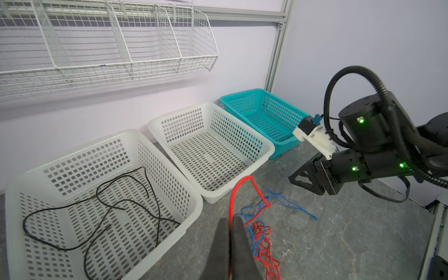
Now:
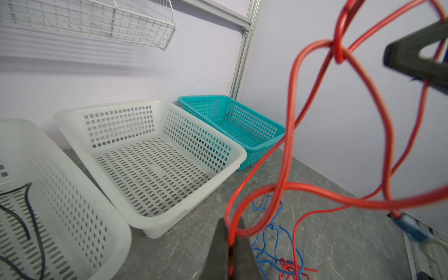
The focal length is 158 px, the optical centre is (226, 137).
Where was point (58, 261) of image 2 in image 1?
[164, 209]
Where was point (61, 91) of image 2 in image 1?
[146, 106]
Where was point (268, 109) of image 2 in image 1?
[303, 99]
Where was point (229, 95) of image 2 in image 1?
[264, 86]
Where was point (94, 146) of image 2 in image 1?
[167, 141]
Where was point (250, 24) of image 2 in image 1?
[284, 16]
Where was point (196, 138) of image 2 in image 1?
[235, 133]
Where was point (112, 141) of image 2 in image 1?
[177, 137]
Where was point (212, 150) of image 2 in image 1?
[248, 143]
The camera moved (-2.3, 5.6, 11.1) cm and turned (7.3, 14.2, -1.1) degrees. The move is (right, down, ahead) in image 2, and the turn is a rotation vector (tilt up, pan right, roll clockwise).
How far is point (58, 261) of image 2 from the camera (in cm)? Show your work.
Same point in image 1: (164, 209)
Lens distortion: small, but non-square pixels can throw off triangulation
Estimated depth: about 21.7 cm
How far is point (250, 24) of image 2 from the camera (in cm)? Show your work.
Same point in image 1: (284, 16)
Lens distortion: small, but non-square pixels can throw off triangulation
Estimated depth: about 65.3 cm
